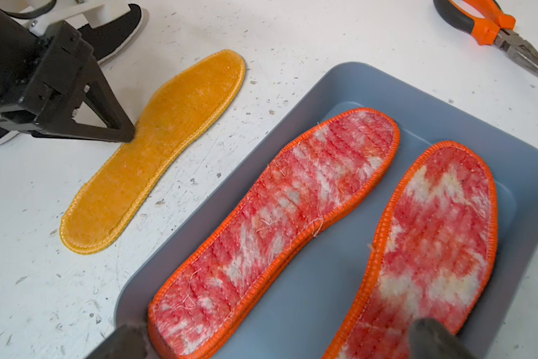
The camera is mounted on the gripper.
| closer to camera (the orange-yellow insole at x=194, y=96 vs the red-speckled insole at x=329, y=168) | red-speckled insole |
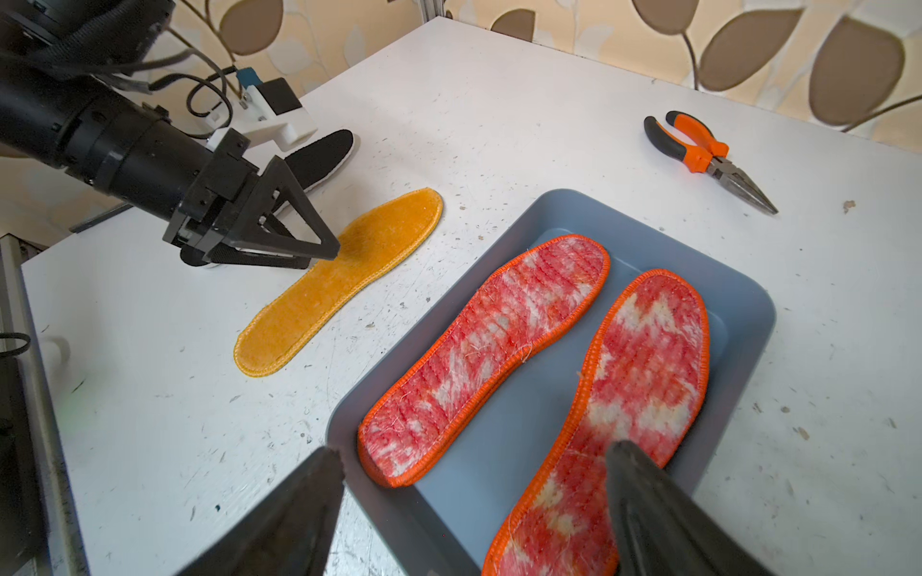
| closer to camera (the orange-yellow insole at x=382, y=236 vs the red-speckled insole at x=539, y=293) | red-speckled insole |
